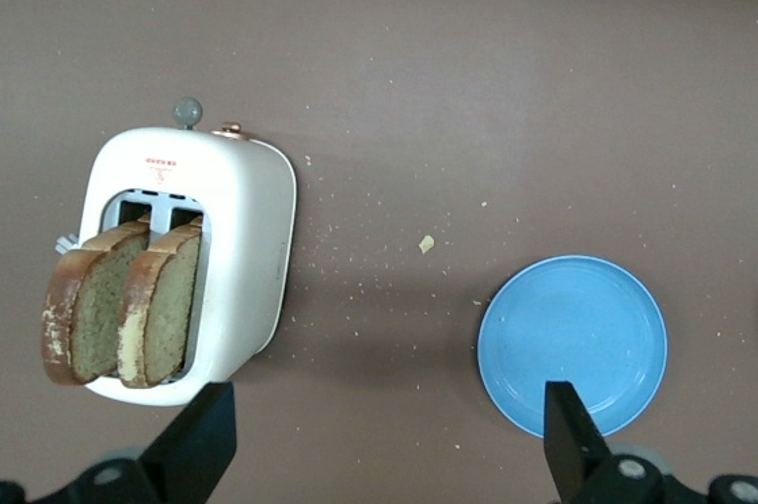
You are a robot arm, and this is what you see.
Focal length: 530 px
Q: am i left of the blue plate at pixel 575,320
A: yes
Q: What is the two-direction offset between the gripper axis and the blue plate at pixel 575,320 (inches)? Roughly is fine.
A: right by 7 in / down by 4 in
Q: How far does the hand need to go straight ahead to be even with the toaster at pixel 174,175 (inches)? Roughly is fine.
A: 10 in
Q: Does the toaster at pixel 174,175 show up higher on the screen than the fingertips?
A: yes
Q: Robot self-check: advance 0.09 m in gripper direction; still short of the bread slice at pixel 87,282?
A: yes
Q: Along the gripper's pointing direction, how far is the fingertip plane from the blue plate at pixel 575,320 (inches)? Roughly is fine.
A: 15 in
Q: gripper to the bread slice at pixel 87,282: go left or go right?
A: left
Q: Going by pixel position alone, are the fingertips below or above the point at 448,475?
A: above
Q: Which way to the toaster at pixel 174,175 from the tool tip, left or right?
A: left
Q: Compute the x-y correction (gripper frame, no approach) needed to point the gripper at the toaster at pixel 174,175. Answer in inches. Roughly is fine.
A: left by 7 in / up by 2 in
